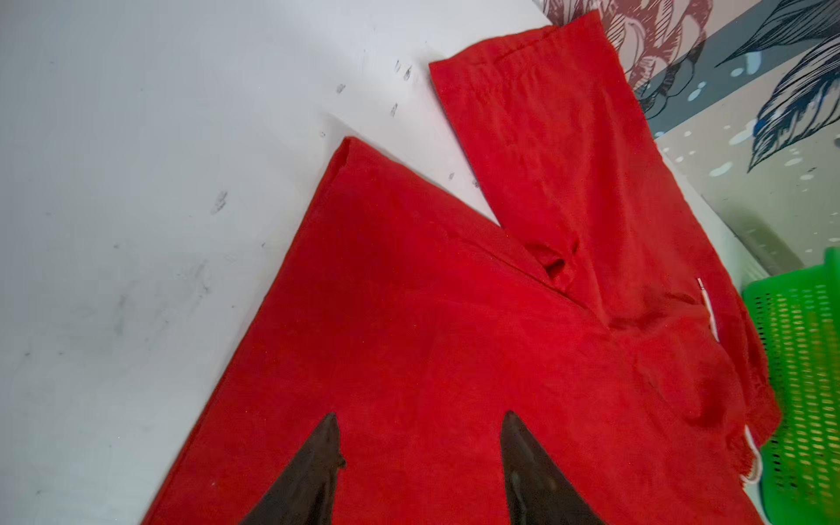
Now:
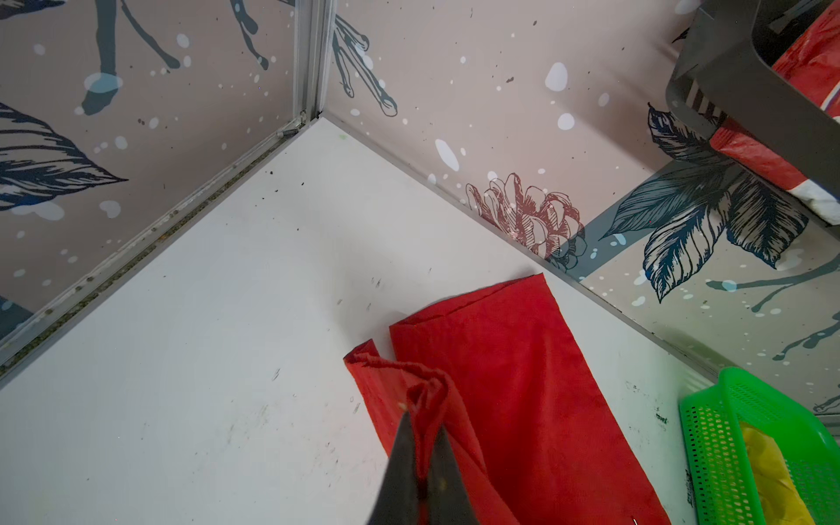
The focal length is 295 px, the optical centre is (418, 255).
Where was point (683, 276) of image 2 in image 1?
[808, 128]
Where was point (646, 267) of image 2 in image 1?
[763, 114]
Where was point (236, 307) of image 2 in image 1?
[100, 43]
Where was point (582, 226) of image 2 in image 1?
[703, 38]
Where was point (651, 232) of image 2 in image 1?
[810, 49]
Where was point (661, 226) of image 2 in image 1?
[832, 36]
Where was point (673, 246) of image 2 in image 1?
[829, 75]
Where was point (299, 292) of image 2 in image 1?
[257, 48]
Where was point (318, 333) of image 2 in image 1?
[305, 136]
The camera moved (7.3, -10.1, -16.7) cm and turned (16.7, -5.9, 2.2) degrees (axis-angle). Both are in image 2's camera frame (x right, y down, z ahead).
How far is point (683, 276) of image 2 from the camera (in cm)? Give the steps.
In image 1: (808, 128)
Lens distortion: small
Corrected for the turn = (808, 128) rotated by (-16.7, 5.9, -2.2) degrees = (856, 194)
Shift in x = 856 - 683 = 173 px
Pixels from centre = 856 - 418 = 438 px
Depth = (focal length * move right - pixels from centre * move ahead) / shift = (295 * 7.3 - 438 * (-16.7)) / 173 = (2153.5 - (-7314.6)) / 173 = 9468.1 / 173 = 54.7 cm
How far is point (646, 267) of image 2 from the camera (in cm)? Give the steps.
In image 1: (763, 114)
Lens distortion: small
Corrected for the turn = (763, 114) rotated by (-16.7, 5.9, -2.2) degrees = (797, 184)
Shift in x = 797 - 646 = 151 px
Pixels from centre = 797 - 418 = 379 px
Depth = (focal length * move right - pixels from centre * move ahead) / shift = (295 * 7.3 - 379 * (-16.7)) / 151 = (2153.5 - (-6329.3)) / 151 = 8482.8 / 151 = 56.2 cm
